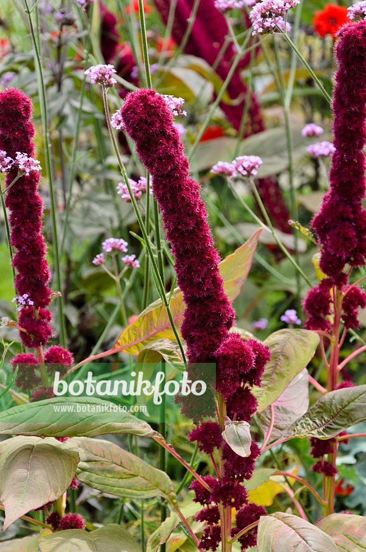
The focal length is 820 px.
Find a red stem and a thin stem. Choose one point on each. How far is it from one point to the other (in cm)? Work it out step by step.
Red stem: pixel (182, 461), depth ≈ 75.8 cm
Thin stem: pixel (142, 226), depth ≈ 72.0 cm
Gap in the image plane ≈ 21.9 cm
Depth gap = 75.8 - 72.0 = 3.8 cm
Distance = sqrt(gap in the image plane^2 + depth gap^2) = sqrt(21.9^2 + 3.8^2) = 22.2 cm
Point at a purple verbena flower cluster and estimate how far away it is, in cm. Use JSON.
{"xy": [238, 166], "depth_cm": 92.6}
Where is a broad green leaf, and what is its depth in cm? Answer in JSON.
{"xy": [158, 311], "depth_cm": 84.2}
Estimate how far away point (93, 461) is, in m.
0.792
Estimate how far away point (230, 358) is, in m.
0.701
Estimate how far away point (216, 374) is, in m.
0.723
